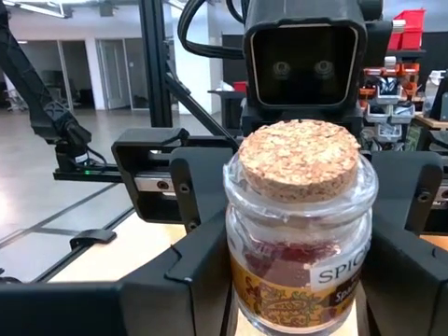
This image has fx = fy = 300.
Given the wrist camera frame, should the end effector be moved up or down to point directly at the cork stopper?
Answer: Up
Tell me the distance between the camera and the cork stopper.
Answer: 3.0 inches
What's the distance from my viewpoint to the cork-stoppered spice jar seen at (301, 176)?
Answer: 2.7 inches
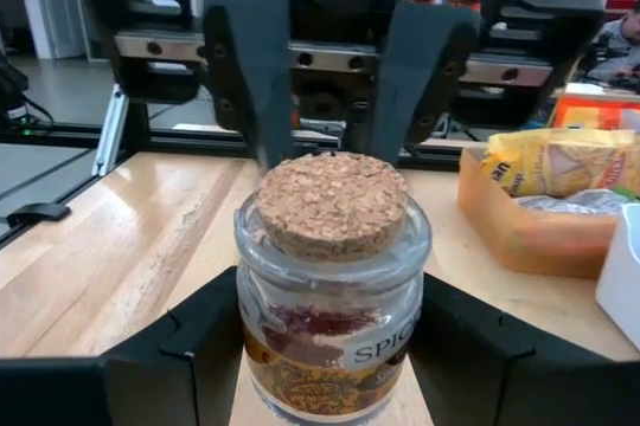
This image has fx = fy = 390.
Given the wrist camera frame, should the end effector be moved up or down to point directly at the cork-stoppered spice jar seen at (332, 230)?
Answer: Up
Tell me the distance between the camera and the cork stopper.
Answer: 2.9 inches
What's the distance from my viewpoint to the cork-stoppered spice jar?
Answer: 2.6 inches
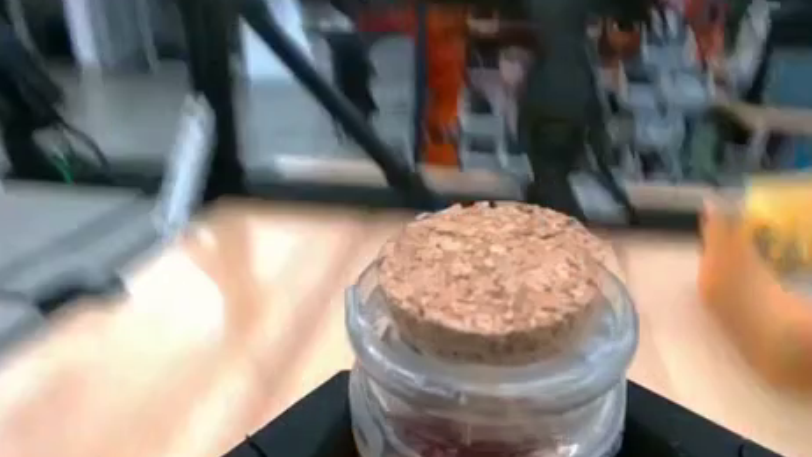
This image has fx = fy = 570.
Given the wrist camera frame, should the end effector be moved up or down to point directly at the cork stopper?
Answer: Up
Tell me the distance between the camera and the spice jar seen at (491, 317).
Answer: 2.7 inches
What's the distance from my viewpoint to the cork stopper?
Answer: 3.0 inches
